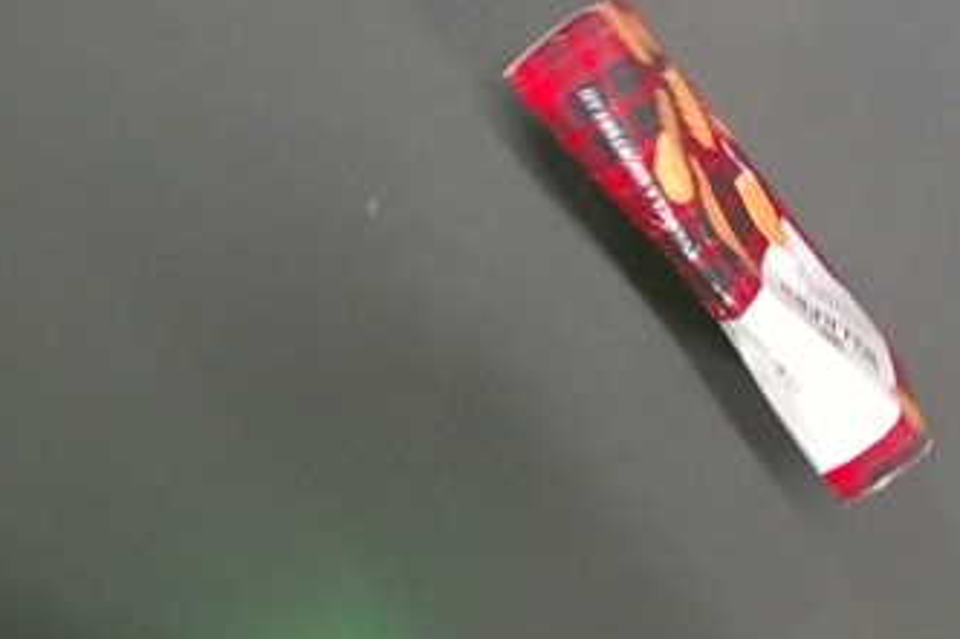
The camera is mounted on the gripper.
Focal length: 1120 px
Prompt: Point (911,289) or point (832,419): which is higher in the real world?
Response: point (832,419)

